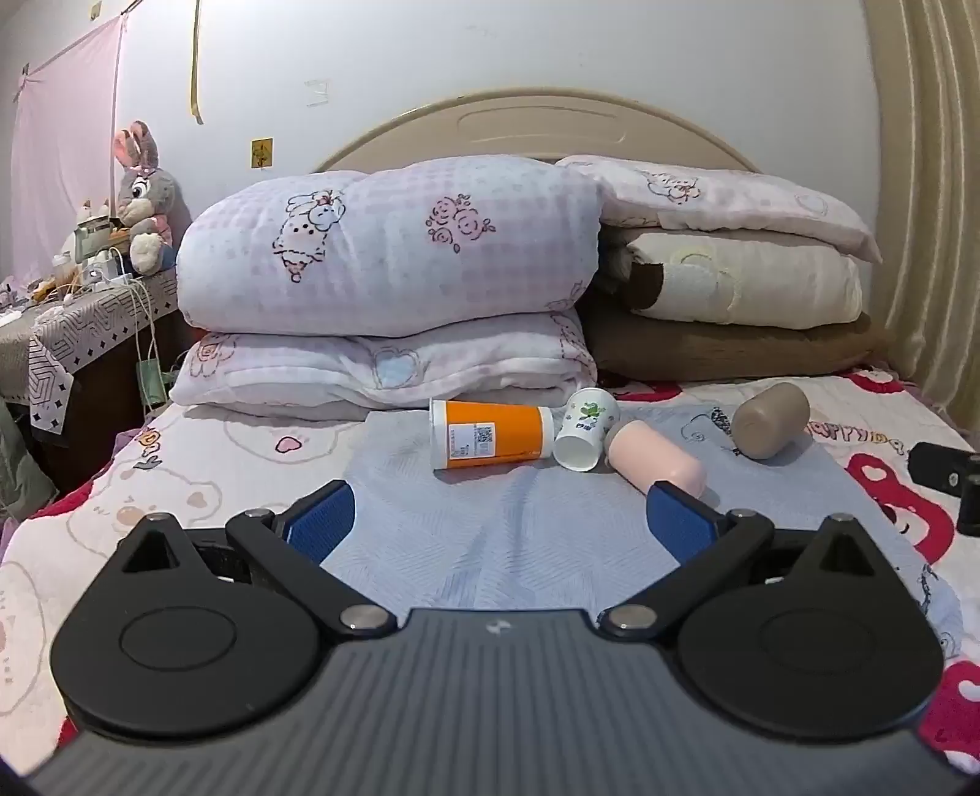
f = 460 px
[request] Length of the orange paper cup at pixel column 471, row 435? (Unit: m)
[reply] 0.139 m
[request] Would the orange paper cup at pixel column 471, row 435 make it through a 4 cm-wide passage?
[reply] no
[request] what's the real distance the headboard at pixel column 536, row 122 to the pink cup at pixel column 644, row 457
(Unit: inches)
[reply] 34.8 in
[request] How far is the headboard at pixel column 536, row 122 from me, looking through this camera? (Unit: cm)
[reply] 98.9 cm
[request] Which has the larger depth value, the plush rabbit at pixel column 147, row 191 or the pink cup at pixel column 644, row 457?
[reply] the plush rabbit
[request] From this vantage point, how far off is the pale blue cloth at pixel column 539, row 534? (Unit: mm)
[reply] 423 mm
